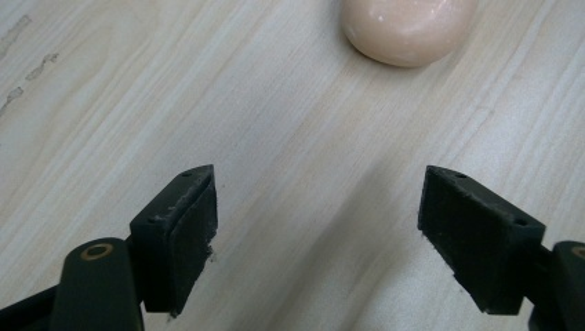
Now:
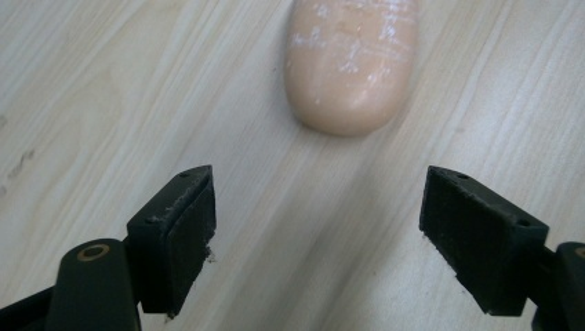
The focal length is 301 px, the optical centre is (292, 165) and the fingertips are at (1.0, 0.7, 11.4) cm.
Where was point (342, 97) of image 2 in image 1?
[408, 15]
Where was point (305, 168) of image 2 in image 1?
[352, 99]
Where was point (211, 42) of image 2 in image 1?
out of view
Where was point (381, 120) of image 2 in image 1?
[444, 47]
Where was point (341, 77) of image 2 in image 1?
out of view
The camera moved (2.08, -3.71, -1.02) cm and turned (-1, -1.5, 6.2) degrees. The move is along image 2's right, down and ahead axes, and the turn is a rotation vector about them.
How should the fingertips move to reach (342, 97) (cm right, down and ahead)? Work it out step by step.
In image 1: (408, 15)
Lens distortion: small
Corrected for the turn = (408, 15) rotated by (1, 1.5, -6.2) degrees = (401, -5)
Parallax in y = -5 - 97 = -102 px
Pixels from centre = -5 - 165 = -170 px
Depth = (focal length * move down - pixels from centre * move ahead) / parallax = (301 * (-3.71) - (-170) * (-1.02)) / (-102) = (-1116.71 - 173.4) / (-102) = -1290.11 / (-102) = 12.6 cm
Right of the camera = (x - centre x) * depth / focal length = (342 - 292) * 12.6 / 301 = 2.1 cm
Down from the camera = (y - centre y) * depth / focal length = (97 - 165) * 12.6 / 301 = -2.8 cm
Offset = (right, down, depth) - fingertips = (2.1, -2.8, 12.6) - (1.0, 0.7, 11.4) = (1.1, -3.5, 1.2) cm
Would closing now pinch that exact spot? no
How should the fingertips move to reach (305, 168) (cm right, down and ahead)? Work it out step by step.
In image 1: (352, 99)
Lens distortion: small
Corrected for the turn = (352, 99) rotated by (1, 1.5, -6.2) degrees = (353, 87)
Parallax in y = 87 - 168 = -81 px
Pixels from centre = 87 - 165 = -78 px
Depth = (focal length * move down - pixels from centre * move ahead) / parallax = (301 * (-3.71) - (-78) * (-1.02)) / (-81) = (-1116.71 - 79.56) / (-81) = -1196.27 / (-81) = 14.8 cm
Right of the camera = (x - centre x) * depth / focal length = (305 - 292) * 14.8 / 301 = 0.6 cm
Down from the camera = (y - centre y) * depth / focal length = (168 - 165) * 14.8 / 301 = 0.1 cm
Offset = (right, down, depth) - fingertips = (0.6, 0.1, 14.8) - (1.0, 0.7, 11.4) = (-0.4, -0.6, 3.4) cm
Would closing now pinch that exact spot? no
